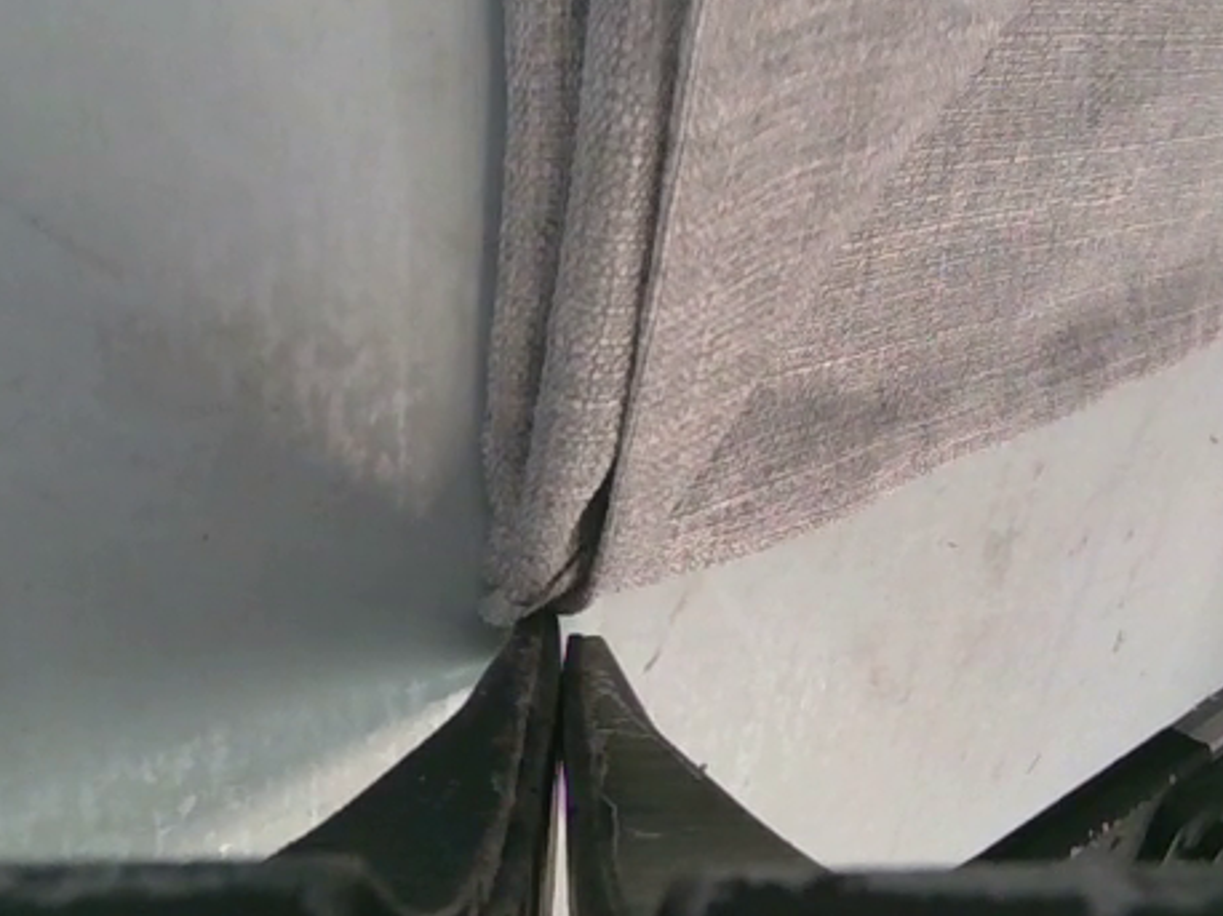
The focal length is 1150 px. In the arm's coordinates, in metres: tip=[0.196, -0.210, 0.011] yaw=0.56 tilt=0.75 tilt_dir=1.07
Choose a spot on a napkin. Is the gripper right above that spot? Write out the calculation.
Napkin: at (1034, 145)
Where the gripper would land: (529, 638)
Error right in the picture: about 0.093 m
Error up in the picture: about 0.052 m
Picture right, in the arm's axes = (cos(yaw), sin(yaw)) = (cos(0.56), sin(0.56)) = (0.847, 0.531)
Picture up, in the arm's axes = (-sin(yaw), cos(yaw)) = (-0.531, 0.847)
Move = error right * picture right + error up * picture up = 0.093 * (0.847, 0.531) + 0.052 * (-0.531, 0.847) = (0.051, 0.093) m
Goal = tip + move = (0.196, -0.210) + (0.051, 0.093) = (0.247, -0.117) m
Distance to move = sqrt(0.051^2 + 0.093^2) = 0.106 m
Lined up (within 0.02 m)? 0.106 >= 0.02, so no
